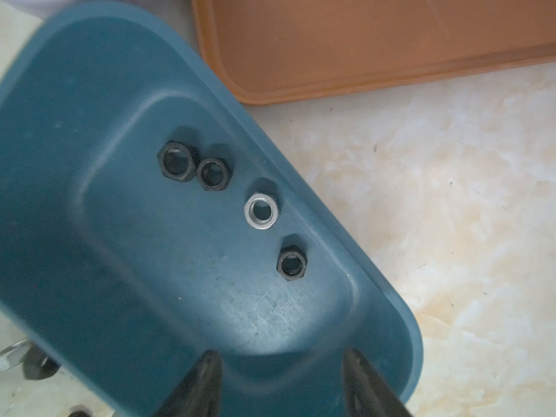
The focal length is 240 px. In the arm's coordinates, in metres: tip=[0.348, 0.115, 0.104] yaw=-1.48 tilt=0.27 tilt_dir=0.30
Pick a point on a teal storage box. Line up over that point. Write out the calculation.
Teal storage box: pixel (57, 231)
Spot straight below the gripper: (290, 268)
Gap right in the image ≈ -0.161 m
Gap up in the image ≈ 0.027 m
Image right, in the arm's axes = (cos(yaw), sin(yaw)) = (cos(-1.48), sin(-1.48)) = (0.091, -0.996)
Image up, in the arm's axes = (-sin(yaw), cos(yaw)) = (0.996, 0.091)
Move = gap right × image right + gap up × image up = -0.161 × (0.091, -0.996) + 0.027 × (0.996, 0.091) = (0.012, 0.163) m
Goal = tip + move = (0.348, 0.115) + (0.012, 0.163) = (0.360, 0.278) m
Distance to move = √(0.012² + 0.163²) = 0.163 m
Lined up to begin with (within 0.02 m)? 0.163 ≥ 0.02, so no
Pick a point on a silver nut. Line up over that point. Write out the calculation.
Silver nut: pixel (7, 358)
Spot straight below the gripper: (290, 268)
Gap right in the image ≈ -0.233 m
Gap up in the image ≈ -0.077 m
Image right, in the arm's axes = (cos(yaw), sin(yaw)) = (cos(-1.48), sin(-1.48)) = (0.091, -0.996)
Image up, in the arm's axes = (-sin(yaw), cos(yaw)) = (0.996, 0.091)
Move = gap right × image right + gap up × image up = -0.233 × (0.091, -0.996) + (-0.077) × (0.996, 0.091) = (-0.098, 0.225) m
Goal = tip + move = (0.348, 0.115) + (-0.098, 0.225) = (0.250, 0.340) m
Distance to move = √((-0.098)² + 0.225²) = 0.245 m
Lined up to begin with (within 0.02 m)? 0.245 ≥ 0.02, so no
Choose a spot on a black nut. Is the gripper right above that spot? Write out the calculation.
Black nut: pixel (37, 365)
Spot straight below the gripper: (290, 268)
Gap right in the image ≈ -0.205 m
Gap up in the image ≈ -0.081 m
Image right, in the arm's axes = (cos(yaw), sin(yaw)) = (cos(-1.48), sin(-1.48)) = (0.091, -0.996)
Image up, in the arm's axes = (-sin(yaw), cos(yaw)) = (0.996, 0.091)
Move = gap right × image right + gap up × image up = -0.205 × (0.091, -0.996) + (-0.081) × (0.996, 0.091) = (-0.099, 0.197) m
Goal = tip + move = (0.348, 0.115) + (-0.099, 0.197) = (0.249, 0.312) m
Distance to move = √((-0.099)² + 0.197²) = 0.220 m
Lined up (within 0.02 m)? 0.220 ≥ 0.02, so no
